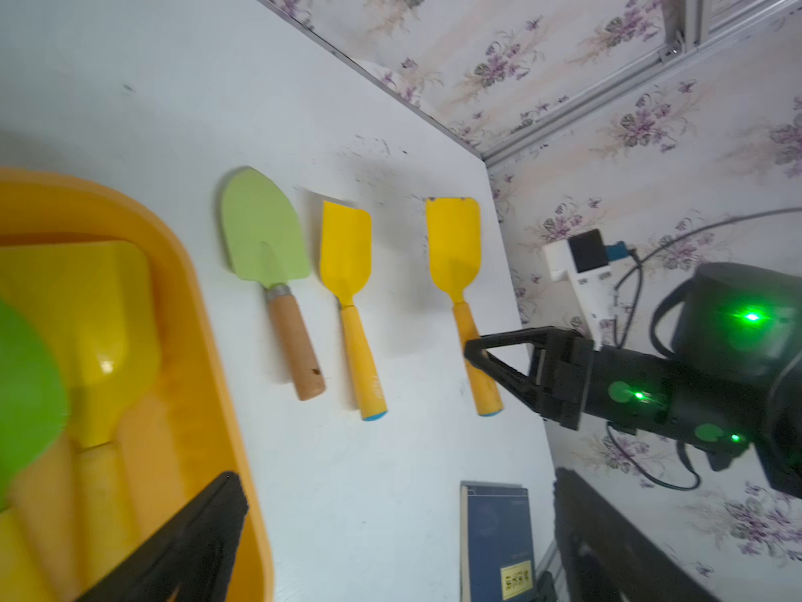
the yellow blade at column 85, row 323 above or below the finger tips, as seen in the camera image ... above
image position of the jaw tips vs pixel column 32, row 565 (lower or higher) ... higher
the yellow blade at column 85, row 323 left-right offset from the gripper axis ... 16.1 cm left
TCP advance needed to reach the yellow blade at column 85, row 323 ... 8.4 cm
